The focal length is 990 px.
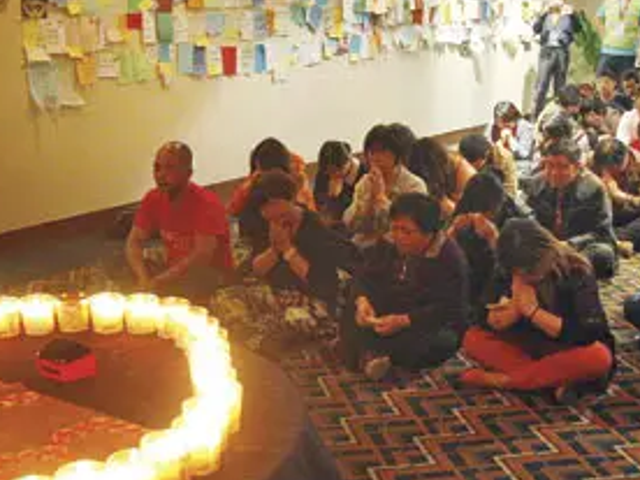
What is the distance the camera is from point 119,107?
7.22 metres

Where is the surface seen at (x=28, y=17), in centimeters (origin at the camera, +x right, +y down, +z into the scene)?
(-181, -139, 655)

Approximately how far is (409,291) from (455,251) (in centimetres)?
27

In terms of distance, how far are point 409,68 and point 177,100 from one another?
3383 mm

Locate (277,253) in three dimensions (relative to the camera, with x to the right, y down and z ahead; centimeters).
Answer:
(-20, 7, 478)

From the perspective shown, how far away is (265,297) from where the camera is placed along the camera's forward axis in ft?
15.4

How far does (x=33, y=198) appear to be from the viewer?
6.79 meters

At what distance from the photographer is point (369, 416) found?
3940 millimetres

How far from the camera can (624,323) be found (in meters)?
5.02

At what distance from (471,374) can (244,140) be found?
4.51 m

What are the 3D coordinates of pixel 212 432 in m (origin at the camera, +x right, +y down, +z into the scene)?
(-0.20, 0.37, 1.89)

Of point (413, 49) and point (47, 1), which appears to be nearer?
point (47, 1)

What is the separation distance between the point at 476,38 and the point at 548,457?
854 centimetres

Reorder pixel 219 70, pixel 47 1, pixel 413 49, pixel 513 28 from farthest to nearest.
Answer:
pixel 513 28 → pixel 413 49 → pixel 219 70 → pixel 47 1

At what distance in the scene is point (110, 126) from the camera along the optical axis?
720cm

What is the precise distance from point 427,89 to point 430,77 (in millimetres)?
125

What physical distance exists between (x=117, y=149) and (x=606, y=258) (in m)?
3.61

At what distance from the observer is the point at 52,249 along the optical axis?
22.1ft

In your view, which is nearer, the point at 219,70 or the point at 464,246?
the point at 464,246

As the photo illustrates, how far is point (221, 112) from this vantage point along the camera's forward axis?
8022 millimetres

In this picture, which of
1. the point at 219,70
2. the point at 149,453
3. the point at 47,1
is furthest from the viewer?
the point at 219,70

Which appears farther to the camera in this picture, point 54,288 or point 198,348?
point 54,288

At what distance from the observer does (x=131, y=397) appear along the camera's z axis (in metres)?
2.21
